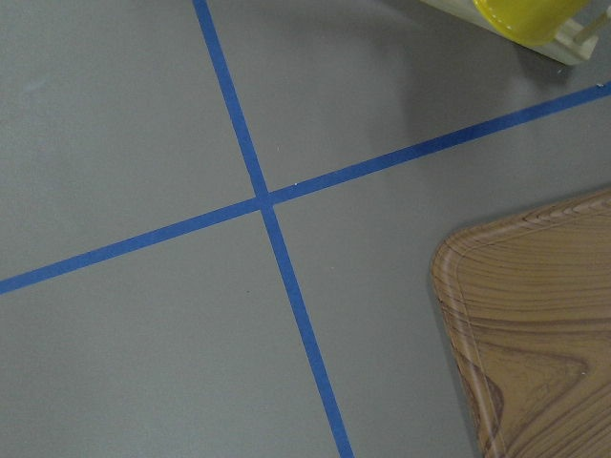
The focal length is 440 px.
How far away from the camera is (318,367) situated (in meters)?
0.336

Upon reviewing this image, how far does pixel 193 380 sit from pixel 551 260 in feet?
0.912

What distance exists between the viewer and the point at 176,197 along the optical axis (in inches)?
13.35

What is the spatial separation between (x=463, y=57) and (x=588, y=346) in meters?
0.228

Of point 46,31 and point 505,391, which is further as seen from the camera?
point 46,31

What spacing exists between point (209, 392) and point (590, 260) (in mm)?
295

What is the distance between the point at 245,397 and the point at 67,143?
239mm

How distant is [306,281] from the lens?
33.6 centimetres

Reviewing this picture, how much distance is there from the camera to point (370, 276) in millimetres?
334

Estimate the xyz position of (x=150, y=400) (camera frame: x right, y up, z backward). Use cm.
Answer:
(-11.9, -13.0, -34.0)

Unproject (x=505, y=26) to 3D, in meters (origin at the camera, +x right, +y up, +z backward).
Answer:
(0.120, 0.123, -0.265)

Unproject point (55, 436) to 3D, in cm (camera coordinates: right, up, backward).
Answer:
(-19.4, -16.0, -34.3)

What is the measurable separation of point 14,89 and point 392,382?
0.368 meters

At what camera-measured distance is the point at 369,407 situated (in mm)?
334

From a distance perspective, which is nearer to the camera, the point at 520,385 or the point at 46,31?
the point at 520,385

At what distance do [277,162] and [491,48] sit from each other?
18.1 cm

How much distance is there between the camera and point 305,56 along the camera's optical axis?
335 mm

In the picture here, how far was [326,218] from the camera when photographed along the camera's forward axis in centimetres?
33.5

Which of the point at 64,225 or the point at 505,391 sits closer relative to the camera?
the point at 505,391

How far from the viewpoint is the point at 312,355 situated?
0.336 metres

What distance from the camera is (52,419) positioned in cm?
34.3
